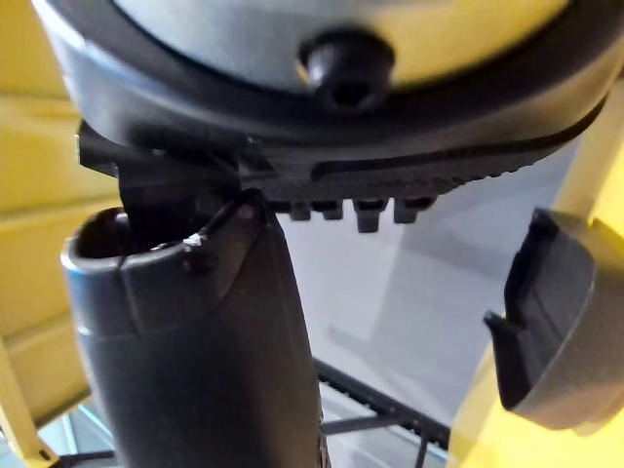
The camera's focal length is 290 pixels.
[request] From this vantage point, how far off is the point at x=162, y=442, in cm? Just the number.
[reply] 6.2
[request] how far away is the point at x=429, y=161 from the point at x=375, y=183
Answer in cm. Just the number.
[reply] 1.5
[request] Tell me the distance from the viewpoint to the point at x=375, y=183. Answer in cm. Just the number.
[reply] 7.8
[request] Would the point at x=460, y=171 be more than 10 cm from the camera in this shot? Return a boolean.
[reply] false
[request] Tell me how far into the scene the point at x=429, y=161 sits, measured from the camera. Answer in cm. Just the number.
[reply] 6.7
